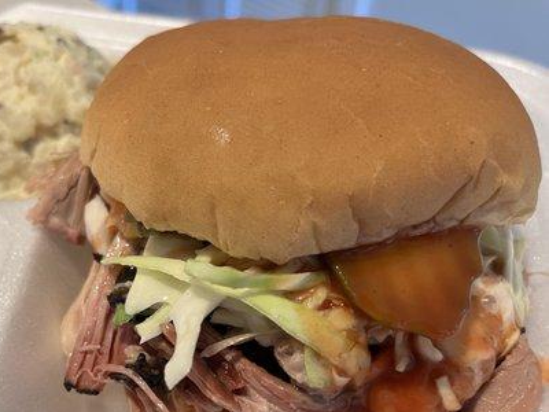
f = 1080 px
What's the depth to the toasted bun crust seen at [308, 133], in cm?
24.9
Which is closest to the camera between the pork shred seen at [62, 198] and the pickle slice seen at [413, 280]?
pickle slice
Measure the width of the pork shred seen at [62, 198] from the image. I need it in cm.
1.8
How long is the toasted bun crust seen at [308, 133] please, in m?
0.106
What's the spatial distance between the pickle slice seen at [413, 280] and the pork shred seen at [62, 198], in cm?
10.9
